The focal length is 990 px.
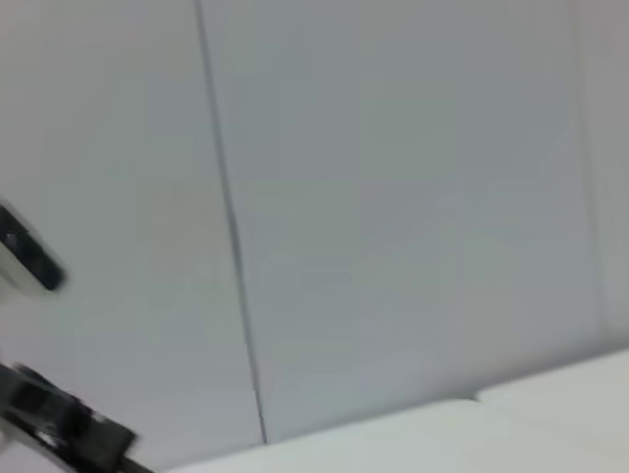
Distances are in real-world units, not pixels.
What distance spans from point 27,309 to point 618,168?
614 millimetres

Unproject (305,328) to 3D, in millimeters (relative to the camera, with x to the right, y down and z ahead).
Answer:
(-8, 87, 931)

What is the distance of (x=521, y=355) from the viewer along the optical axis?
1.03m

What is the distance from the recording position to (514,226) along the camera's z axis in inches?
39.95

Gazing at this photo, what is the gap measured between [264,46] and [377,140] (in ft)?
0.46

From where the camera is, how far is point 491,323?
1011mm

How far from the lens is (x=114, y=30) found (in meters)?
0.85

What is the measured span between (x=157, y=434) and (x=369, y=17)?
43.0cm

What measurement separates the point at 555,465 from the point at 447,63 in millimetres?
402

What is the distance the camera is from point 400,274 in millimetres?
968

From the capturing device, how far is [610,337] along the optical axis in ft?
3.51

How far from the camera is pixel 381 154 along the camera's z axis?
953 millimetres

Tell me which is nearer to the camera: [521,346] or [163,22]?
[163,22]

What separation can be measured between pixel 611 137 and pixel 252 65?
1.295ft

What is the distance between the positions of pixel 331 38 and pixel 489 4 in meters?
0.17

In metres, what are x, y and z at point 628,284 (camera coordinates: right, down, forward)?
(0.329, 0.051, 1.072)

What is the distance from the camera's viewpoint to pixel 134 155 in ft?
2.83

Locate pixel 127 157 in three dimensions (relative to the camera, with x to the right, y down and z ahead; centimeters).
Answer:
(-16.2, -6.9, 86.0)

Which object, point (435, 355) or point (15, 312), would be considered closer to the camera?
point (15, 312)

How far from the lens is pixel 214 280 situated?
0.90 metres
